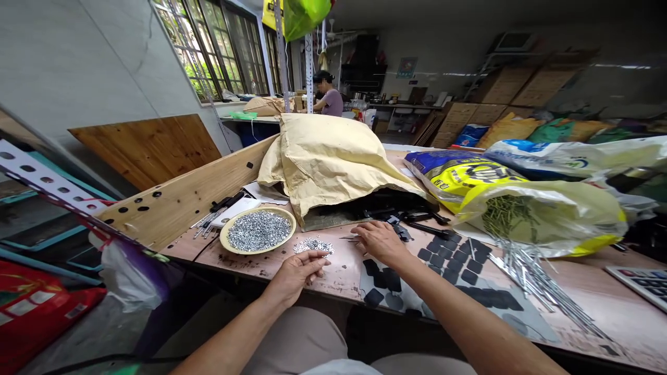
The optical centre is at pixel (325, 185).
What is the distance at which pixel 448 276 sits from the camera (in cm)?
36.5

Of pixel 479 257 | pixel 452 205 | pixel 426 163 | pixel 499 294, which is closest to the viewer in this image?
pixel 499 294

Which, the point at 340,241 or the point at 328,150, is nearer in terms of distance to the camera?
the point at 340,241

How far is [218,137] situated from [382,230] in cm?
205.4

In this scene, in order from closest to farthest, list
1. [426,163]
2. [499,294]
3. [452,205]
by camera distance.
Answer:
[499,294] < [452,205] < [426,163]

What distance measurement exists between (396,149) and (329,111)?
3.659ft

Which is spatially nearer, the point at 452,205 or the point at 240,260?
the point at 240,260

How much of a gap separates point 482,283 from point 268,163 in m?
0.736

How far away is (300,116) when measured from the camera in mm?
693

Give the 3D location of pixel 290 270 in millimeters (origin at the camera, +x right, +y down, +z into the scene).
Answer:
(-61, 197, 287)

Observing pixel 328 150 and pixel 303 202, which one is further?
pixel 328 150

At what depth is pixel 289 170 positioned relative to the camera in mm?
604

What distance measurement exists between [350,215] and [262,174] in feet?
1.178

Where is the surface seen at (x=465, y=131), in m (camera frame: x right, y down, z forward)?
(1.738, -0.899, 2.027)

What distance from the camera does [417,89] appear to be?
292.8cm

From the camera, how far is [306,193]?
53.4cm

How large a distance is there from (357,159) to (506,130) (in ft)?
6.998

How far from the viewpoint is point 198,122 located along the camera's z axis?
116.0 centimetres

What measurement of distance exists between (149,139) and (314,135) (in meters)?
0.977

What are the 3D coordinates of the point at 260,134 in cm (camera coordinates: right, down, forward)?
(-70.2, -73.7, 177.8)

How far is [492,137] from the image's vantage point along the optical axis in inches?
69.13

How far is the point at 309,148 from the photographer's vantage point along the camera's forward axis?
591 millimetres

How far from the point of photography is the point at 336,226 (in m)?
0.481
